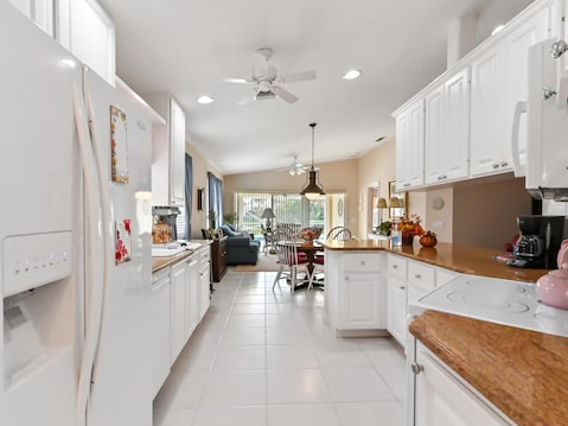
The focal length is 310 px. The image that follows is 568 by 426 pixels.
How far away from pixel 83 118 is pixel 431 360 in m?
1.24

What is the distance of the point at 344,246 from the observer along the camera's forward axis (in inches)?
123

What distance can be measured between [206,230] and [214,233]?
0.18 m

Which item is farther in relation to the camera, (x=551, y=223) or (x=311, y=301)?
(x=311, y=301)

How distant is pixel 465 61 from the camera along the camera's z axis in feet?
7.63

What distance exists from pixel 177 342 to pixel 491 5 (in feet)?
11.0

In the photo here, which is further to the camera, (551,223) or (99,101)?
(551,223)

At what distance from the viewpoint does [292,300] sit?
14.3 ft

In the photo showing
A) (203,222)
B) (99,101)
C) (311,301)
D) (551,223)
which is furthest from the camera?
(203,222)

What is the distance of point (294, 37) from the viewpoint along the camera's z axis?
2.44m

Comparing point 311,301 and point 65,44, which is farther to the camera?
point 311,301

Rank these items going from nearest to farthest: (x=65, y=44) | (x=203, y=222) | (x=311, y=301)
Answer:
(x=65, y=44) → (x=311, y=301) → (x=203, y=222)

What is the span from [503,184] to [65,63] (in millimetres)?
3753

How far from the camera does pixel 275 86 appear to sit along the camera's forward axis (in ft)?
9.26

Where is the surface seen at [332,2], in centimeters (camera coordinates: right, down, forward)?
(31, -135, 204)

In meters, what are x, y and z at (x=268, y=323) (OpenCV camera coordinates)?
(-0.17, 1.23, 3.44)

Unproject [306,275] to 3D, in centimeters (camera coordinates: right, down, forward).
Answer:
(41, 115, 563)

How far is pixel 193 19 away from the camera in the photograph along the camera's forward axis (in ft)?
6.83

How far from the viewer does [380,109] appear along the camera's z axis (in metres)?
4.56

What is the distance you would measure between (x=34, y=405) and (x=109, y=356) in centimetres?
33

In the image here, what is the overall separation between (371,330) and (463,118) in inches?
81.1

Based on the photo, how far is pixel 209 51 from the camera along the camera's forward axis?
98.9 inches

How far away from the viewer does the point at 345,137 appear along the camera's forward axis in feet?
20.6
